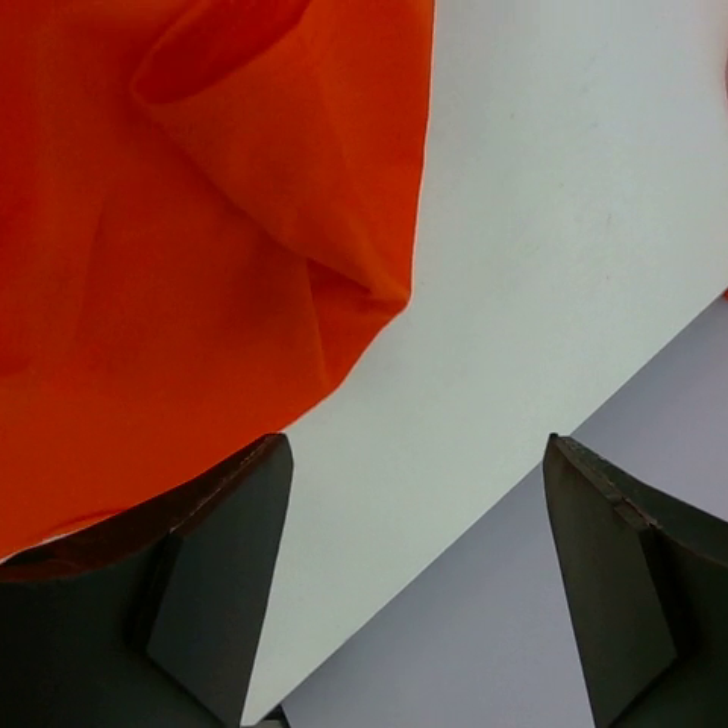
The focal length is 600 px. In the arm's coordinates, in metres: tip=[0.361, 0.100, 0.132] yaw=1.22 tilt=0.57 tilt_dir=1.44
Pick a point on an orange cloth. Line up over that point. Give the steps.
Orange cloth: at (178, 181)
Going straight down, the gripper lands at: (252, 243)
Offset right in the picture ≈ -0.021 m
Offset up in the picture ≈ 0.033 m
Picture right, in the arm's axes = (cos(yaw), sin(yaw)) = (cos(1.22), sin(1.22)) = (0.344, 0.939)
Picture up, in the arm's axes = (-sin(yaw), cos(yaw)) = (-0.939, 0.344)
Move = offset right * picture right + offset up * picture up = -0.021 * (0.344, 0.939) + 0.033 * (-0.939, 0.344) = (-0.038, -0.008) m
New position = tip + move = (0.361, 0.100) + (-0.038, -0.008) = (0.323, 0.092) m
Length of the move = sqrt((-0.038)^2 + (-0.008)^2) = 0.039 m
Lined up before the move (within 0.02 m)? 0.039 >= 0.02, so no
